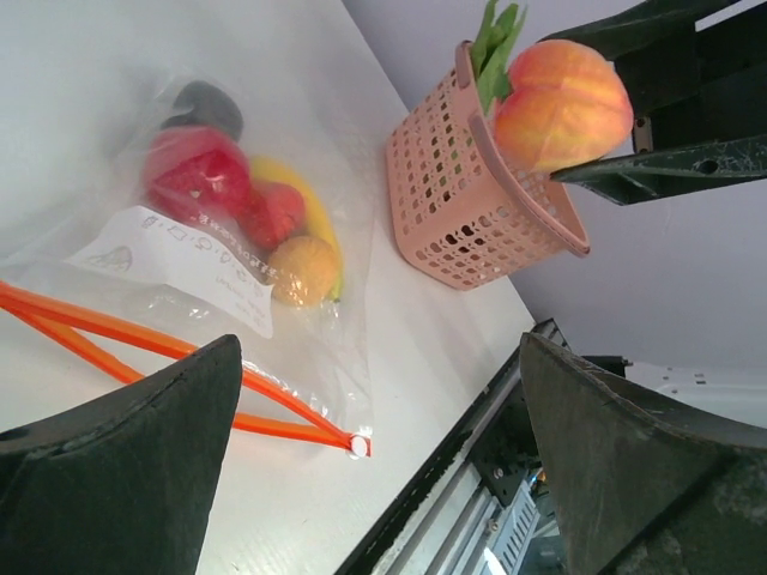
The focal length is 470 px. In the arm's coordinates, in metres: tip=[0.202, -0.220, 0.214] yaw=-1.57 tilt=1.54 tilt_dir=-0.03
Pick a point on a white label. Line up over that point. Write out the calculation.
White label: pixel (142, 246)
Spot straight below the gripper: (138, 478)
Error right in the picture ≈ -0.055 m
Error up in the picture ≈ 0.104 m
Picture right, in the arm's axes = (cos(yaw), sin(yaw)) = (cos(-1.57), sin(-1.57)) = (0.001, -1.000)
Picture up, in the arm's axes = (-sin(yaw), cos(yaw)) = (1.000, 0.001)
Move = error right × picture right + error up × picture up = -0.055 × (0.001, -1.000) + 0.104 × (1.000, 0.001) = (0.104, 0.055) m
Target = tip + move = (0.202, -0.220) + (0.104, 0.055) = (0.306, -0.165) m
Length of the move = √(0.104² + 0.055²) = 0.118 m
Already lined up (within 0.02 m)? 0.118 ≥ 0.02, so no
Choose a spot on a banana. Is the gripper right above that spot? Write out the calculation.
Banana: pixel (267, 168)
Spot straight below the gripper: (138, 478)
Error right in the picture ≈ 0.021 m
Error up in the picture ≈ 0.272 m
Picture right, in the arm's axes = (cos(yaw), sin(yaw)) = (cos(-1.57), sin(-1.57)) = (0.001, -1.000)
Picture up, in the arm's axes = (-sin(yaw), cos(yaw)) = (1.000, 0.001)
Move = error right × picture right + error up × picture up = 0.021 × (0.001, -1.000) + 0.272 × (1.000, 0.001) = (0.272, -0.021) m
Target = tip + move = (0.202, -0.220) + (0.272, -0.021) = (0.474, -0.241) m
Length of the move = √(0.272² + (-0.021)²) = 0.273 m
Lined up (within 0.02 m)? 0.273 ≥ 0.02, so no
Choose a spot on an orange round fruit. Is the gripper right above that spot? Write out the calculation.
Orange round fruit: pixel (305, 262)
Spot straight below the gripper: (138, 478)
Error right in the picture ≈ 0.064 m
Error up in the picture ≈ 0.174 m
Picture right, in the arm's axes = (cos(yaw), sin(yaw)) = (cos(-1.57), sin(-1.57)) = (0.001, -1.000)
Picture up, in the arm's axes = (-sin(yaw), cos(yaw)) = (1.000, 0.001)
Move = error right × picture right + error up × picture up = 0.064 × (0.001, -1.000) + 0.174 × (1.000, 0.001) = (0.174, -0.064) m
Target = tip + move = (0.202, -0.220) + (0.174, -0.064) = (0.376, -0.284) m
Length of the move = √(0.174² + (-0.064)²) = 0.185 m
Lined up (within 0.02 m)? 0.185 ≥ 0.02, so no
